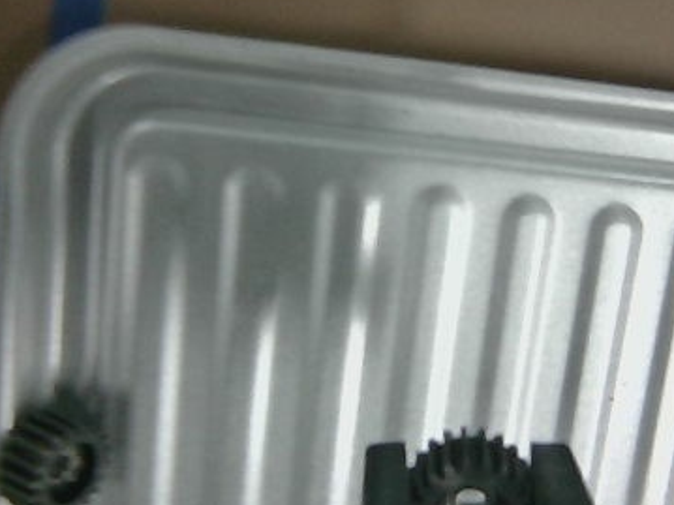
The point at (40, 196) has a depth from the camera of 18.5 cm.
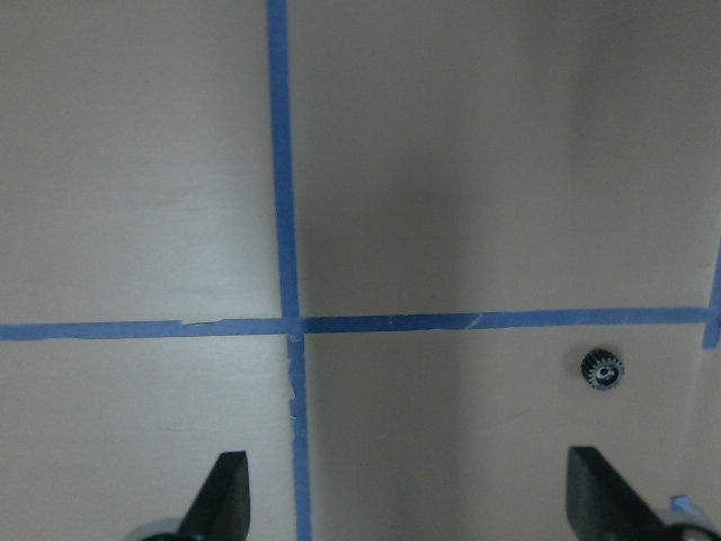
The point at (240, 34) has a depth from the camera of 25.7 cm.
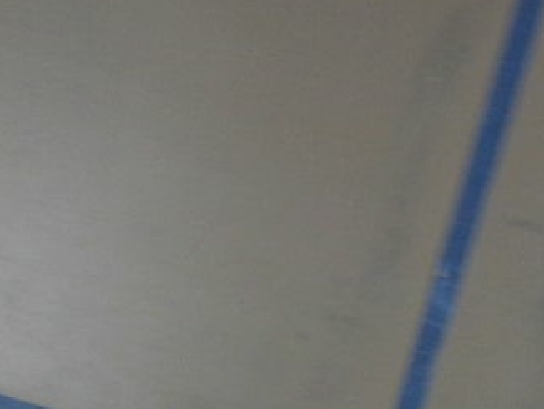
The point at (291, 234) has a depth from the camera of 27.2 cm.
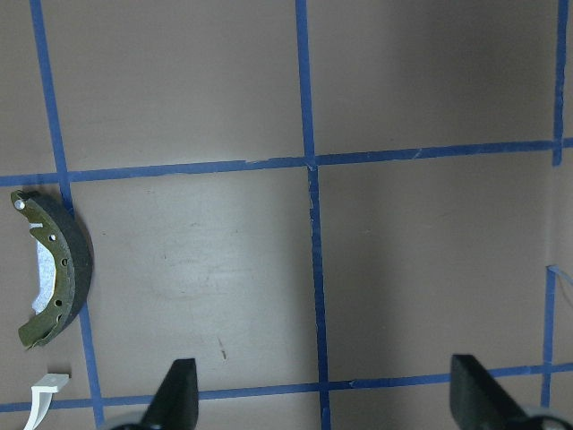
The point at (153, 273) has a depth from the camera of 41.7 cm.
